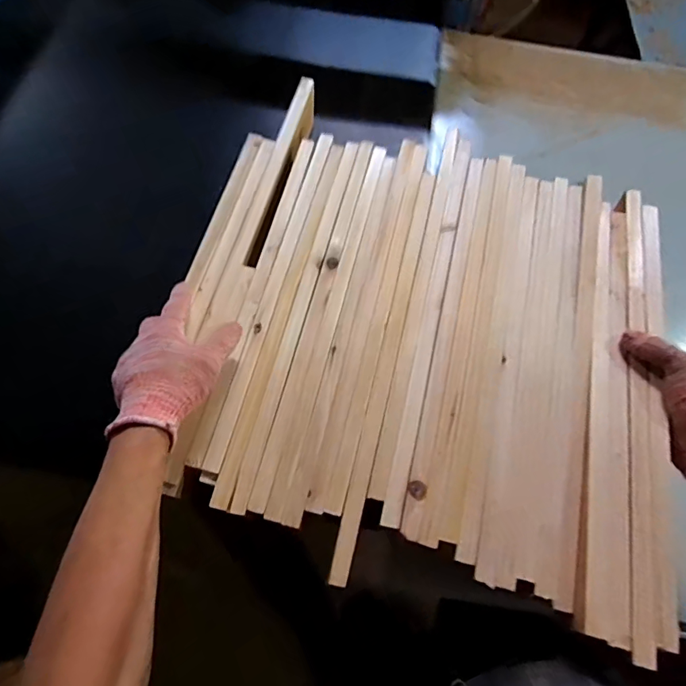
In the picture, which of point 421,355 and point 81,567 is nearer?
point 81,567

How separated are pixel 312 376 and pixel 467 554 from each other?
231mm

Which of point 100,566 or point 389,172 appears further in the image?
point 389,172

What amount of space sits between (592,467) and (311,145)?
1.709 ft

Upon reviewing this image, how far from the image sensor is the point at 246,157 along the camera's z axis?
1.997 feet

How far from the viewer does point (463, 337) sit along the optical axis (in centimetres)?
51.1

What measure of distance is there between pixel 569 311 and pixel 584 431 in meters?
0.139

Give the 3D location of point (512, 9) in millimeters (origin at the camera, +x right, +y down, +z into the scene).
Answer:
(359, -705, 969)

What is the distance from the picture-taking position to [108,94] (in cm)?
75.7

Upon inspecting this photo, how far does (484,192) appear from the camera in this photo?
58.7cm

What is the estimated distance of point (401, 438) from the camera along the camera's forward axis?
0.467 metres

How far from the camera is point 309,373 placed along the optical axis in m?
0.498

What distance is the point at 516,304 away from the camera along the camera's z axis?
52.9 cm

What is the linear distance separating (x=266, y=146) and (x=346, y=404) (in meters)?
0.375

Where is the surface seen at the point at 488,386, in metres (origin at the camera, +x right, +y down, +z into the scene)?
(0.157, 0.047, 0.489)

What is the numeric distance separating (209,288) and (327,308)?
0.457 ft

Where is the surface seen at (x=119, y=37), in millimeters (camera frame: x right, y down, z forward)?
(-366, -500, 748)

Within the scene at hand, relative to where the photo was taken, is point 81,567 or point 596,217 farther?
point 596,217

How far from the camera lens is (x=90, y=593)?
12.32 inches

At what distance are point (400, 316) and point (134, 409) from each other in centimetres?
29.1

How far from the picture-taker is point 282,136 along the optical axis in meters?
0.628

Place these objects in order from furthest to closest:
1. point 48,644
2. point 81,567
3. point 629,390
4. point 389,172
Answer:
point 389,172
point 629,390
point 81,567
point 48,644

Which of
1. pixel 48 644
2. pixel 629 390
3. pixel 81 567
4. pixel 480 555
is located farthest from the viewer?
pixel 629 390
